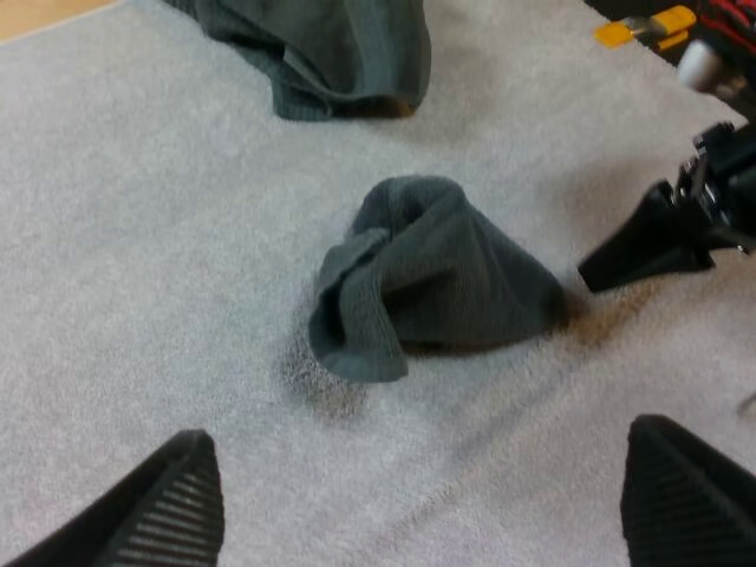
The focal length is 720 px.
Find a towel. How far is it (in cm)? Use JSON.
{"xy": [423, 272], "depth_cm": 42.0}
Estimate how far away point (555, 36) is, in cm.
68.5
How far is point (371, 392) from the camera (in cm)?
45.6
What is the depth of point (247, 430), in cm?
43.2
